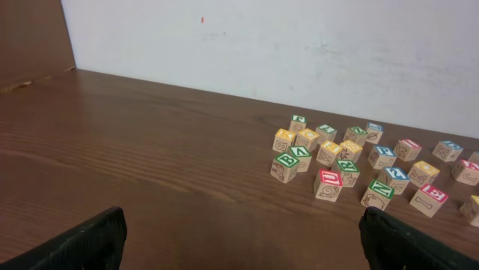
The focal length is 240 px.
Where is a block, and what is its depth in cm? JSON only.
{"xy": [429, 198], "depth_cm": 33.3}
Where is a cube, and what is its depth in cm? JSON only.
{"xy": [328, 182], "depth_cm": 33.1}
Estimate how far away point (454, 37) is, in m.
0.49
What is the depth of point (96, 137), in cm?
40.6
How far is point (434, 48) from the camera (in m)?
0.51
